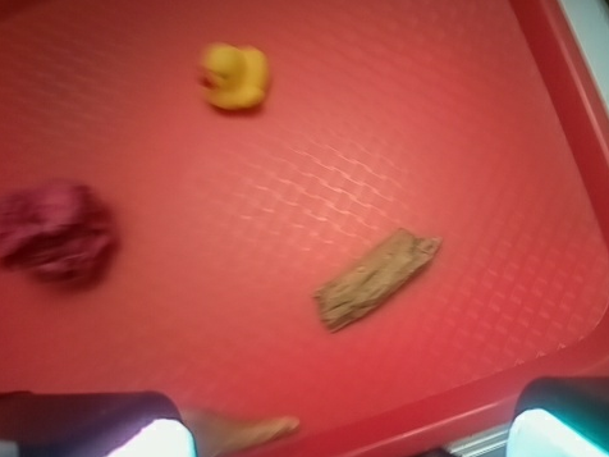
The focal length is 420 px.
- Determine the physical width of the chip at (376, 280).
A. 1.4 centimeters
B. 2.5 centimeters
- B
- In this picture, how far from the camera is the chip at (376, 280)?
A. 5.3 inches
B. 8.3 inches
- B
